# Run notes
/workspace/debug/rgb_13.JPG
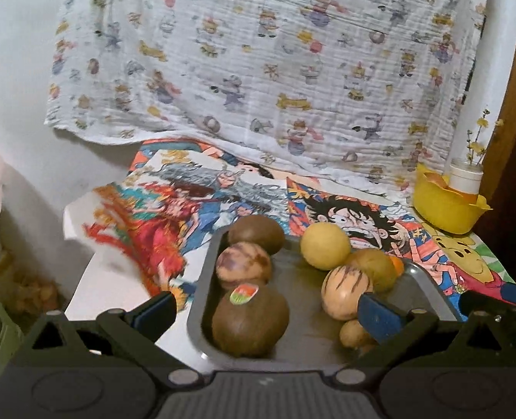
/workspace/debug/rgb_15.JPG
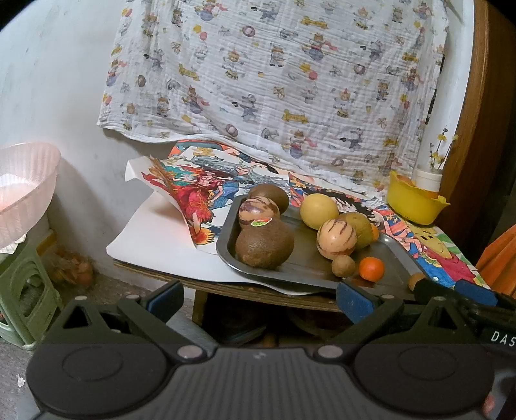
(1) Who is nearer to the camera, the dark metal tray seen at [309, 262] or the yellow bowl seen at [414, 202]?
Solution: the dark metal tray
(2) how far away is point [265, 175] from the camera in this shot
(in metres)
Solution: 0.555 metres
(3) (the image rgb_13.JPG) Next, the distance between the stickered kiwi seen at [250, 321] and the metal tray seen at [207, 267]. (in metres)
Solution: 0.097 metres
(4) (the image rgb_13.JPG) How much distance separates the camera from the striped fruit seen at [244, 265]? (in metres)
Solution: 0.242 metres
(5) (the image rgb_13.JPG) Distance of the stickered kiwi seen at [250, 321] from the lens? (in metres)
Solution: 0.188 metres
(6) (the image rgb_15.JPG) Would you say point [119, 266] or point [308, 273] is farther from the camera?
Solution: point [308, 273]
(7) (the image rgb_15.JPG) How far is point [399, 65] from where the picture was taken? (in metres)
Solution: 0.498 metres
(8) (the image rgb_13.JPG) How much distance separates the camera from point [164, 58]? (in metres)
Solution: 0.500 metres
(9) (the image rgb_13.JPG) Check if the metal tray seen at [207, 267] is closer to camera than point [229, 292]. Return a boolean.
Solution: false
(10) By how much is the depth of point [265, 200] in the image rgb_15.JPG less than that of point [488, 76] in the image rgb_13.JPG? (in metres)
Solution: 0.220 metres
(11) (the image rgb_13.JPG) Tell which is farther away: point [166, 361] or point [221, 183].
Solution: point [221, 183]
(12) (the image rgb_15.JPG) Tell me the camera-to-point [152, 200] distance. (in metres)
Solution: 0.304 metres
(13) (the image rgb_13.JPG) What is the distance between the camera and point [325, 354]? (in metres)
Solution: 0.219 metres
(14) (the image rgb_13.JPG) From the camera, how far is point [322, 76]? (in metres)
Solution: 0.527 metres
